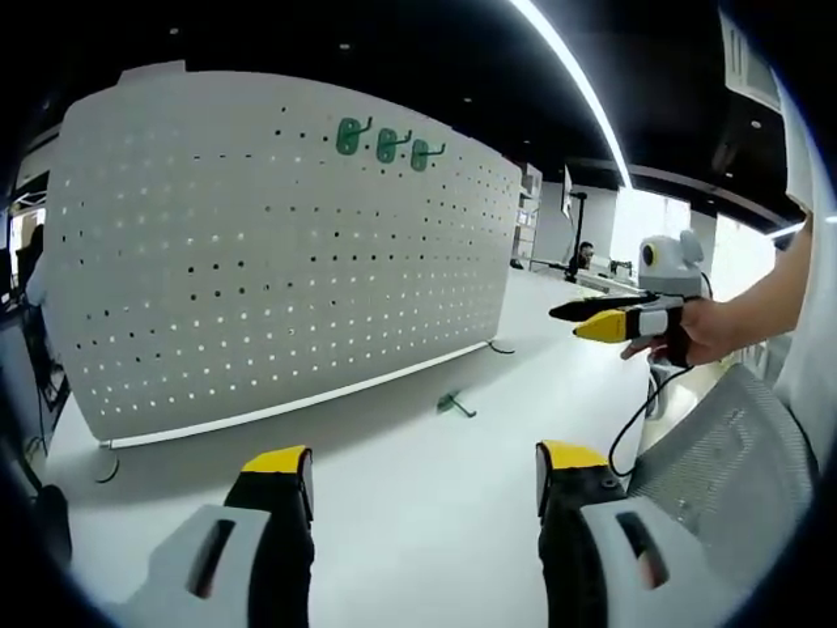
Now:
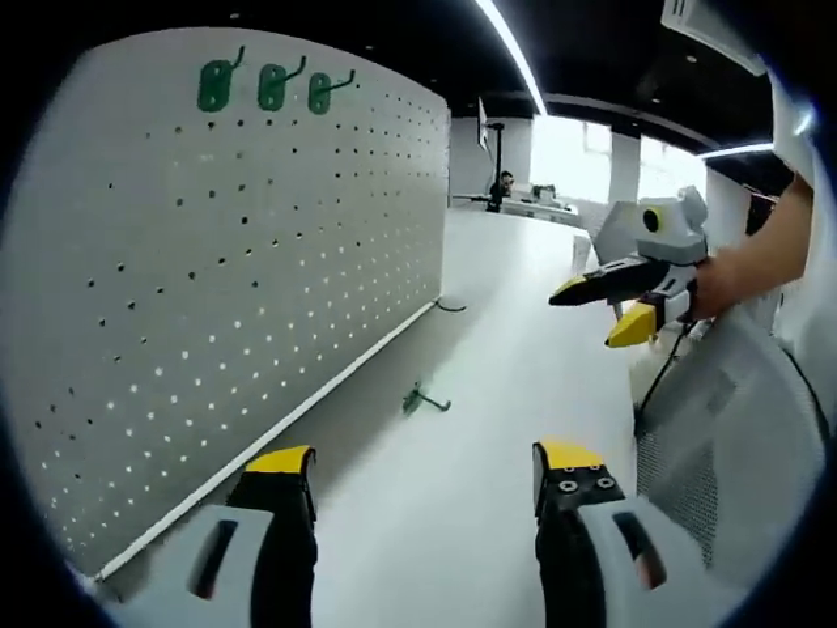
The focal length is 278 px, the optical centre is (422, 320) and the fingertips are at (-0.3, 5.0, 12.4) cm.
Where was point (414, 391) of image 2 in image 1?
[450, 396]
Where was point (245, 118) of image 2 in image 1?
[367, 166]
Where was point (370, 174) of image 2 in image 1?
[450, 224]
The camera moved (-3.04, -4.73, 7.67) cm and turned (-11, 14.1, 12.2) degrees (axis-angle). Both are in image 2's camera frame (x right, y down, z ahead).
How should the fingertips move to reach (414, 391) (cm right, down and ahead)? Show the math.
In image 1: (450, 396)
Lens distortion: small
With the camera's turn undone = (450, 396) rotated by (11, -14.1, -12.2) degrees = (391, 341)
Disparity in y = 341 − 391 = -50 px
Pixels from centre = 341 − 320 = 21 px
Depth = (focal length × move down − pixels from centre × move ahead) / disparity = (278 × (-4.73) − 21 × 7.67) / (-50) = (-1314.94 − 161.07) / (-50) = -1476.01 / (-50) = 29.5 cm
Right of the camera ≈ -0.8 cm
Down from the camera ≈ 7.7 cm
From the fingertips = (right, down, depth) − fingertips = (-0.8, 7.7, 29.5) − (-0.3, 5.0, 12.4) = (-0.5, 2.7, 17.1) cm
Between the fingers? no
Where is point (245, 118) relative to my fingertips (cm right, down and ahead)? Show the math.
In image 1: (367, 166)
Lens distortion: too large to triangulate
Depth by eye ≈ 13.0 cm
Right of the camera ≈ -12.9 cm
Down from the camera ≈ -14.7 cm
From the fingertips = (right, down, depth) − fingertips = (-12.9, -14.7, 13.0) − (-0.3, 5.0, 12.4) = (-12.6, -19.7, 0.6) cm
Between the fingers? no
